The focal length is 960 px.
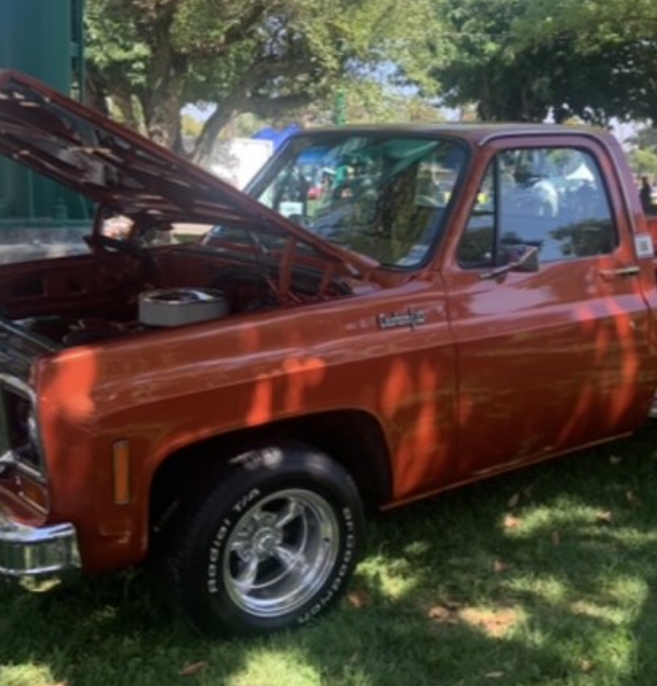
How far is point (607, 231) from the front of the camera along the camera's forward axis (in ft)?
14.4

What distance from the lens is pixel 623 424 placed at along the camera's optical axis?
4486mm

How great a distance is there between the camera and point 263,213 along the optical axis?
3481mm

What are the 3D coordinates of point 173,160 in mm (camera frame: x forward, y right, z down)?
(3216, -520, -612)

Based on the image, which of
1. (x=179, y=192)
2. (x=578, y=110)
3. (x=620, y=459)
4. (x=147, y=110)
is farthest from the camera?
(x=578, y=110)

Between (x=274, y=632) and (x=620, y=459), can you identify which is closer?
(x=274, y=632)

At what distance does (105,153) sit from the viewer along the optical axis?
11.0ft

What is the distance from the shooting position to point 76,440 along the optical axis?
9.75 ft

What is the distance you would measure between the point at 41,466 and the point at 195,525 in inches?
21.4

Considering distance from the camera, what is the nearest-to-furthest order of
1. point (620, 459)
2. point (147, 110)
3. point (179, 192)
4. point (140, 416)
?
point (140, 416) → point (179, 192) → point (620, 459) → point (147, 110)

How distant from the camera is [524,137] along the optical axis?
4.13 meters

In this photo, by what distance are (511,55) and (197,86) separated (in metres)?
9.61

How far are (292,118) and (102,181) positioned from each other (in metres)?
29.1

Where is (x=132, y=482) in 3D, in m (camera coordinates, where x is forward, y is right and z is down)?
(3.09, -0.61, 0.44)

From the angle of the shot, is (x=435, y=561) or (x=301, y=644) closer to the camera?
(x=301, y=644)

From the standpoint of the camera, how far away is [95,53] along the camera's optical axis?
2186 centimetres

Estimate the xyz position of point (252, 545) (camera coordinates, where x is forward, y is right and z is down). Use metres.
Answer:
(3.52, -0.27, 0.72)

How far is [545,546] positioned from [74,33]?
6.19m

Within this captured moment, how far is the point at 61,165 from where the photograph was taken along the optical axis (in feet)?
12.1

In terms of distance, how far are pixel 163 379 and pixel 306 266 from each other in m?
1.11

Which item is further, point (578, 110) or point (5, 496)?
point (578, 110)

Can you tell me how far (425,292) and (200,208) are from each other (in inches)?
37.9

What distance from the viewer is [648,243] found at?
176 inches
